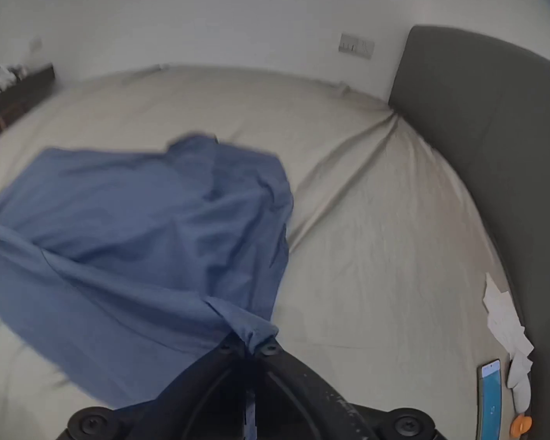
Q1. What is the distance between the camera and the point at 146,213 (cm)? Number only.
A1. 24.0

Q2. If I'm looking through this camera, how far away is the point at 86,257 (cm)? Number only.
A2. 18.8

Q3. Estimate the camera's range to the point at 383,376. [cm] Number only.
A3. 17.9

